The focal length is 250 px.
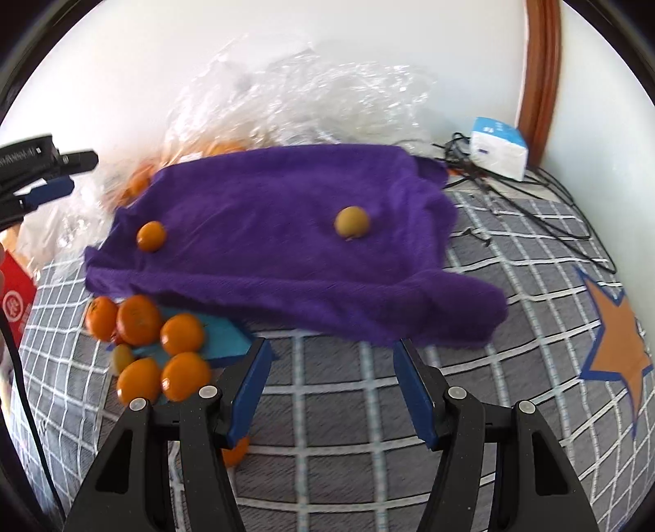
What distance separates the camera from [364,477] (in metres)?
0.105

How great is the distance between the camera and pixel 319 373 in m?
0.148

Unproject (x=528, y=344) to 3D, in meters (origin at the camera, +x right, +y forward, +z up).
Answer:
(0.138, 0.133, -0.046)

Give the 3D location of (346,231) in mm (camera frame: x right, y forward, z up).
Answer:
(11, 201, 38)

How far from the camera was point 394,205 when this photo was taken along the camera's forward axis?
22.6 centimetres

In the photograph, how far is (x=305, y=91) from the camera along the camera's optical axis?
29.6 cm

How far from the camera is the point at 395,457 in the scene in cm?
11.1

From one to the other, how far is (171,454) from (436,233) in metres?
0.243

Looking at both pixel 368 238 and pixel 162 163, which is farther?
pixel 162 163

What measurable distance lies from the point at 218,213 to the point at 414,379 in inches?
9.92

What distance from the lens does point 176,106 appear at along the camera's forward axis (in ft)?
0.923

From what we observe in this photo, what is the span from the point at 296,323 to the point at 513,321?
156 millimetres

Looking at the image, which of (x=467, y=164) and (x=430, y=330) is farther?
(x=467, y=164)

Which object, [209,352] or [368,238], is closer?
[209,352]

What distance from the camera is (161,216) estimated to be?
0.263m

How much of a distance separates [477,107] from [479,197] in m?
0.278

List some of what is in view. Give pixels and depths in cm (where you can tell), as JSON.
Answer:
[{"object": "red box", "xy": [14, 303]}, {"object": "purple towel", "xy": [286, 228], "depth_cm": 22.3}, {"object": "yellowish small fruit", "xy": [351, 221], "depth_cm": 19.7}, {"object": "grey checked cloth", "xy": [348, 429], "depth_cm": 12.4}, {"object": "blue-white tissue pack", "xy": [497, 147], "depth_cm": 26.4}]

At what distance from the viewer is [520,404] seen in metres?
0.061
